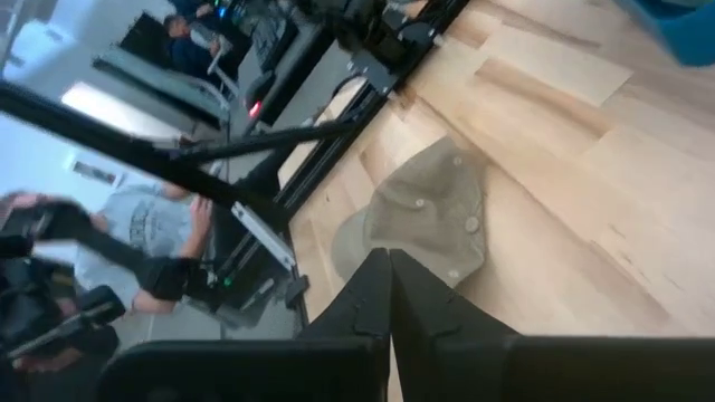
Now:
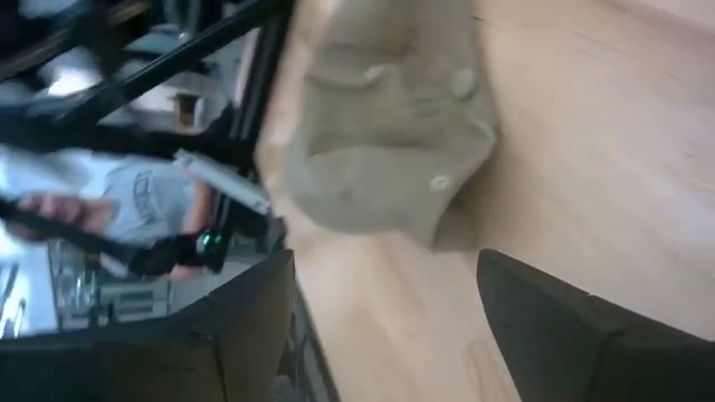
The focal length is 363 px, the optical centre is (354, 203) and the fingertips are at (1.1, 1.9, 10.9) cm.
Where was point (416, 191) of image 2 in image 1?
[439, 276]
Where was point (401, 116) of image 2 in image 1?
[432, 231]
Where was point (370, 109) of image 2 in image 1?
[414, 222]
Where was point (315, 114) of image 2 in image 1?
[378, 215]
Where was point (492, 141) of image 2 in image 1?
[482, 260]
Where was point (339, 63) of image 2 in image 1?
[401, 191]
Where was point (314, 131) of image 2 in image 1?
[375, 224]
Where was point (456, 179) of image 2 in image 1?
[462, 273]
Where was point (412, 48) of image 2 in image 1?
[446, 196]
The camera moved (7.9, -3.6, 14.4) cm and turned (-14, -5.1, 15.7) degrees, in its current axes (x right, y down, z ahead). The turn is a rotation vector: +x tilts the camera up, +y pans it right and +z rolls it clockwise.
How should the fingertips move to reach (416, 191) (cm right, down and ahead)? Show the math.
In image 1: (439, 276)
Lens distortion: small
With the camera's turn undone = (439, 276) rotated by (14, 5.1, -15.7) degrees = (477, 158)
Parallax in x = 477 − 416 = 61 px
Pixels from centre = 477 − 354 = 123 px
Depth = (focal length × move right − pixels from centre × move ahead) ÷ parallax = (363 × 7.9 − 123 × 14.4) ÷ 61 = (2867.7 − 1771.2) ÷ 61 = 1096.5 ÷ 61 = 18.0 cm
Right of the camera = (x − centre x) × depth ÷ focal length = (416 − 354) × 18.0 ÷ 363 = 3.1 cm
Down from the camera = (y − centre y) × depth ÷ focal length = (191 − 203) × 18.0 ÷ 363 = -0.6 cm
From the fingertips = (right, down, depth) − fingertips = (3.1, -0.6, 18.0) − (1.1, 1.9, 10.9) = (2.0, -2.5, 7.1) cm
Would the fingertips close on that exact spot? no
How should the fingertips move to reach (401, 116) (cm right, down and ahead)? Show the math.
In image 1: (432, 231)
Lens distortion: small
With the camera's turn undone = (432, 231) rotated by (14, 5.1, -15.7) degrees = (461, 114)
Parallax in x = 461 − 401 = 60 px
Pixels from centre = 461 − 354 = 107 px
Depth = (focal length × move right − pixels from centre × move ahead) ÷ parallax = (363 × 7.9 − 107 × 14.4) ÷ 60 = (2867.7 − 1540.8) ÷ 60 = 1326.9 ÷ 60 = 22.1 cm
Right of the camera = (x − centre x) × depth ÷ focal length = (401 − 354) × 22.1 ÷ 363 = 2.9 cm
Down from the camera = (y − centre y) × depth ÷ focal length = (116 − 203) × 22.1 ÷ 363 = -5.3 cm
From the fingertips = (right, down, depth) − fingertips = (2.9, -5.3, 22.1) − (1.1, 1.9, 10.9) = (1.8, -7.2, 11.2) cm
Would the fingertips close on that exact spot? no
